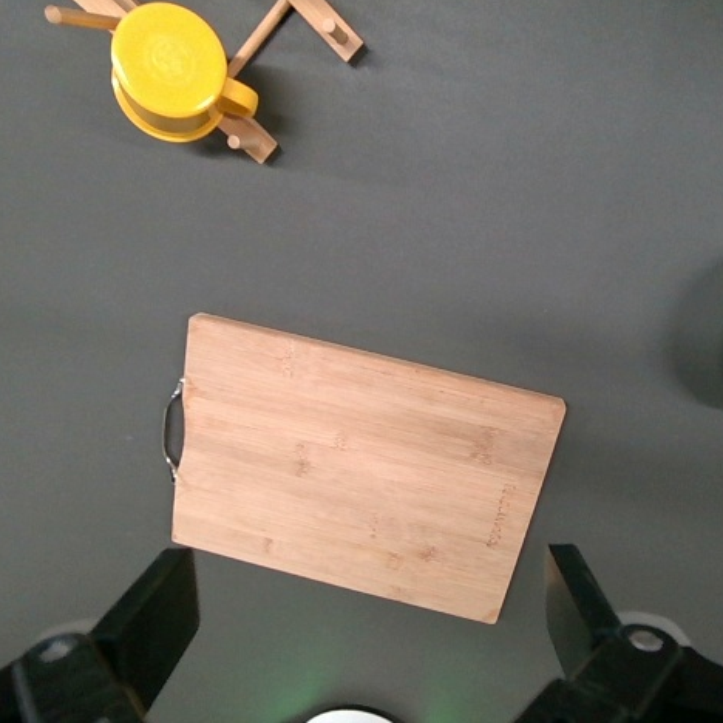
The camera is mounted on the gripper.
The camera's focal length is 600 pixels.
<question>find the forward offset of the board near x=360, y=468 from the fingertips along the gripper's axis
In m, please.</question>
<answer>0.371 metres</answer>
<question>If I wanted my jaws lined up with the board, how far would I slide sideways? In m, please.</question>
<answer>left: 0.036 metres</answer>
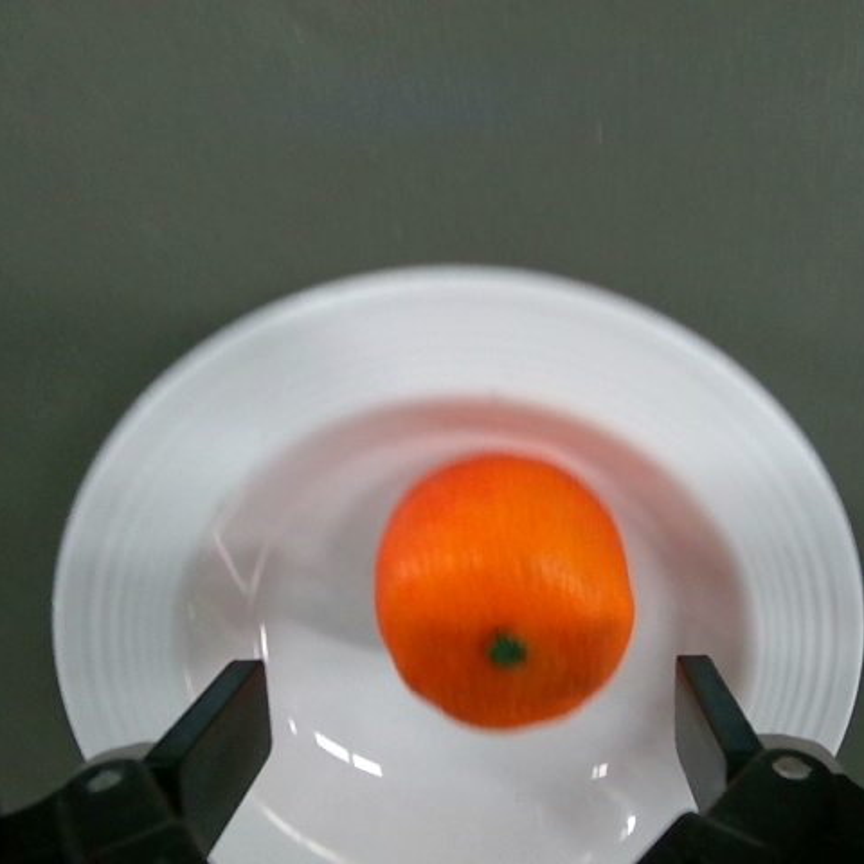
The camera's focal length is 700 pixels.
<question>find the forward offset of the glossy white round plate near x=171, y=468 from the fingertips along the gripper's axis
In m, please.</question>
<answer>0.015 metres</answer>
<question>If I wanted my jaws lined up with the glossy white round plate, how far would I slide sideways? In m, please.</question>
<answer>left: 0.077 metres</answer>
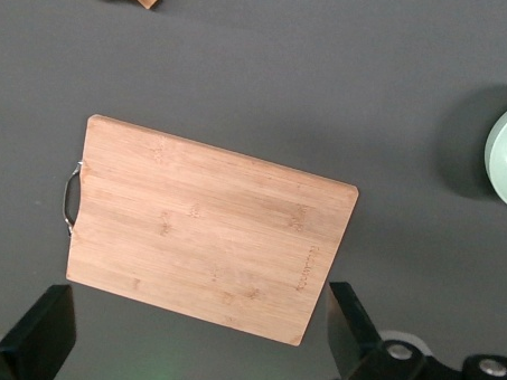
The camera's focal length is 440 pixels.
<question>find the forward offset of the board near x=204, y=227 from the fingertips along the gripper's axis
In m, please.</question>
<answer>0.371 metres</answer>
